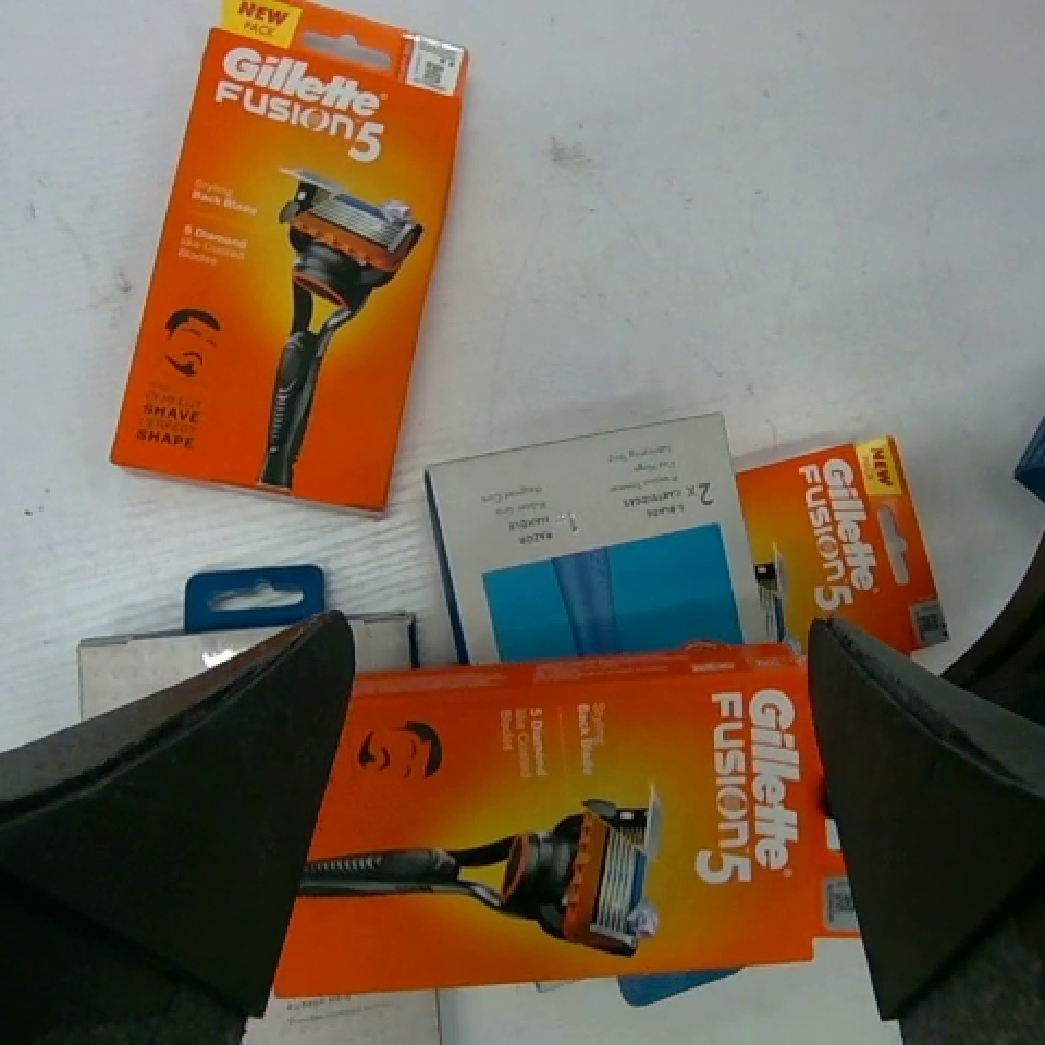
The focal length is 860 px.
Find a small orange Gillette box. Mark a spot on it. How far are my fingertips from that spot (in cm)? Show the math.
Where the fingertips would meet: pixel (582, 630), depth ≈ 14.9 cm
Small orange Gillette box: pixel (314, 175), depth ≈ 33.3 cm
Ahead = object depth − fingertip depth = 33.3 − 14.9 = 18.4 cm
Right of the fingertips ≈ -11.1 cm
Down from the fingertips ≈ -15.7 cm
Total distance = √(ahead² + right² + down²) = √(18.4² + (-11.1)² + (-15.7)²) = 26.6 cm
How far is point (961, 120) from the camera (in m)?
0.44
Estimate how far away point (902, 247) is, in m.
0.42
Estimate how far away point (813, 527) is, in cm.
37.0
